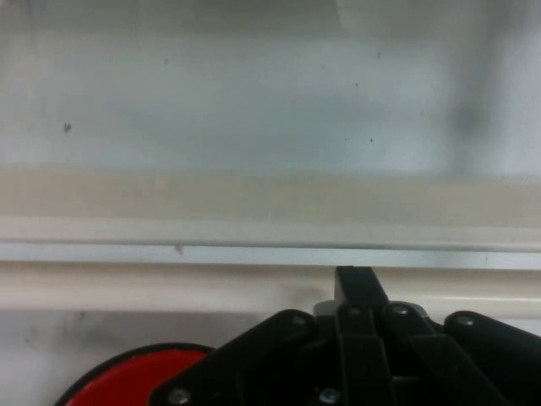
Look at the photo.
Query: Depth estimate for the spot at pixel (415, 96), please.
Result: 36.3 cm
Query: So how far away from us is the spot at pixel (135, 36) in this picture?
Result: 37.2 cm
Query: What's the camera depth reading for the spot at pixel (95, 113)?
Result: 36.0 cm
